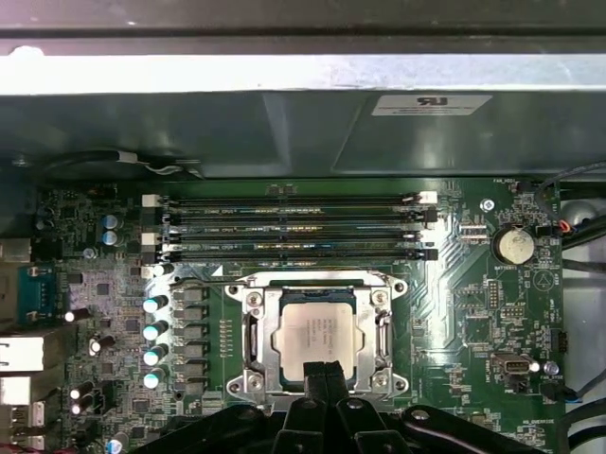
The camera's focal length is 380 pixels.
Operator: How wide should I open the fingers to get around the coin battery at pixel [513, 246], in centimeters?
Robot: 2.3
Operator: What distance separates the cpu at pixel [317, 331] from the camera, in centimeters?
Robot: 20.5
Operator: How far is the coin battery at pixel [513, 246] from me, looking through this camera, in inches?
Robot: 8.3
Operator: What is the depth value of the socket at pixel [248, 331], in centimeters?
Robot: 20.9
